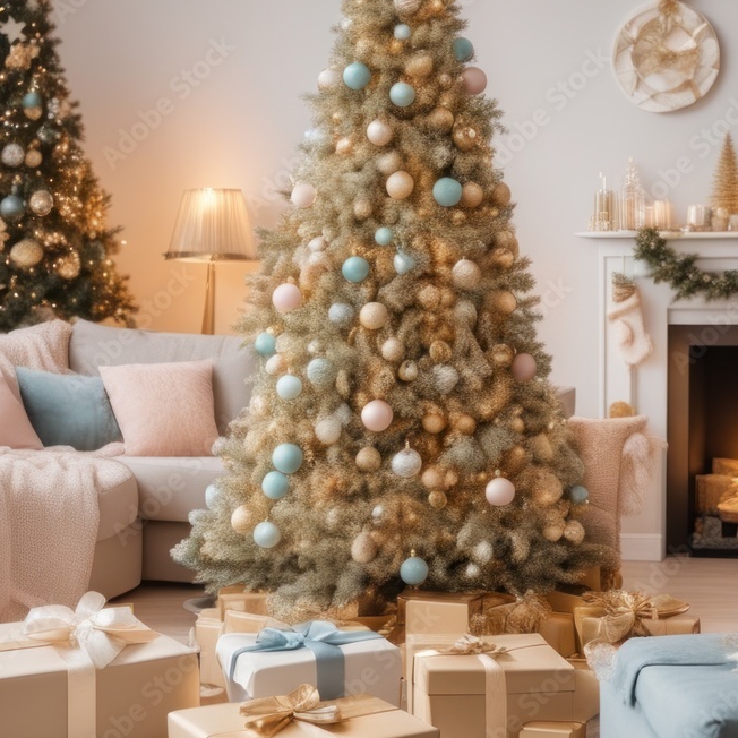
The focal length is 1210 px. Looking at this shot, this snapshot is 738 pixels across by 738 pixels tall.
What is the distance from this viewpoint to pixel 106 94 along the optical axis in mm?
5986

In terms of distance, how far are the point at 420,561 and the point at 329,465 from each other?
1.22 feet

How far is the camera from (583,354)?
5.39m

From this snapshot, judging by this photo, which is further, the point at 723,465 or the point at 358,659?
the point at 723,465

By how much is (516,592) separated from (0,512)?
1.50m

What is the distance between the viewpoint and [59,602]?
372 centimetres

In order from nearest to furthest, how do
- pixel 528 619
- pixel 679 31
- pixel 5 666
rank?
1. pixel 5 666
2. pixel 528 619
3. pixel 679 31

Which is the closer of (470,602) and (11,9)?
(470,602)

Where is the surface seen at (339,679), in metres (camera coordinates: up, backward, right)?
(-0.71, -2.77, -0.07)

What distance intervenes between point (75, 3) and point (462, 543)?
3871 mm

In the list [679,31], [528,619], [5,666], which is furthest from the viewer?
[679,31]

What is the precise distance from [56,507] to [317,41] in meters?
2.85

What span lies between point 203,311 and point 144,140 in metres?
0.90

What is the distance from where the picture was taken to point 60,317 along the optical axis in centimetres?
545

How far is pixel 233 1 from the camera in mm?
5793

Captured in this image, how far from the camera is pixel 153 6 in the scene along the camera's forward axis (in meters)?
5.90

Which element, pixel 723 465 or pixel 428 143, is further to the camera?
pixel 723 465

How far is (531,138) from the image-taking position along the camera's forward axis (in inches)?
214

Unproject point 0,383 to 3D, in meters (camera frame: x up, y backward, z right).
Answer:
(-0.05, -4.48, -1.35)

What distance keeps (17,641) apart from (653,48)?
3.82 meters

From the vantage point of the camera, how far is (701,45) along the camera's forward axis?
521cm

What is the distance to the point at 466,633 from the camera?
10.6ft

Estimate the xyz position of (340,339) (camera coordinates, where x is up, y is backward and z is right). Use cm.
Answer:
(9, -344, -8)
